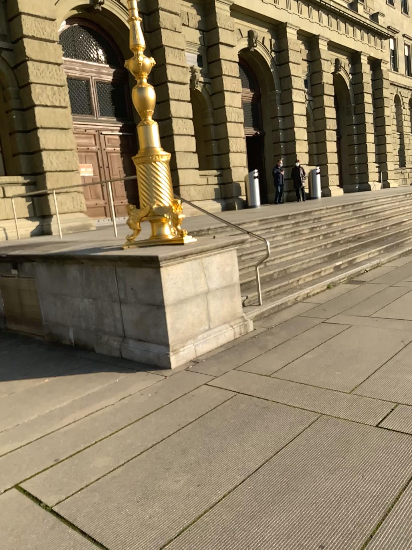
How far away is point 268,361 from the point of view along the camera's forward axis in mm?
4348

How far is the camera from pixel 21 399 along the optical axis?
3.94 metres

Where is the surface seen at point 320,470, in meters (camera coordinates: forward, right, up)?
(2.53, 0.63, -1.11)

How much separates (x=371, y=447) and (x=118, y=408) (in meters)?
1.92

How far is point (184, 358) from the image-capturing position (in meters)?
4.79

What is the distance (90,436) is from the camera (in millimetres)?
3232

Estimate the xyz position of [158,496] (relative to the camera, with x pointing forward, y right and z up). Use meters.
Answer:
(2.47, -0.25, -1.22)

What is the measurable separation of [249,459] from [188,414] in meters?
0.79

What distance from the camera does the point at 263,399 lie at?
11.6ft

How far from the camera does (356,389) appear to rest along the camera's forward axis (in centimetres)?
350

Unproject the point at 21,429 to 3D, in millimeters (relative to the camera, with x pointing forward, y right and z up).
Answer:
(3410, -1360, -1189)

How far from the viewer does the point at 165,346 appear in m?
4.62

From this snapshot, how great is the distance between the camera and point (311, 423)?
3.06 m

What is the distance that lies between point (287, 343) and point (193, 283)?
1.17 metres

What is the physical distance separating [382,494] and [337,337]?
2.51m

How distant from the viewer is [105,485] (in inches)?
103

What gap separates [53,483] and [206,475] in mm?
899
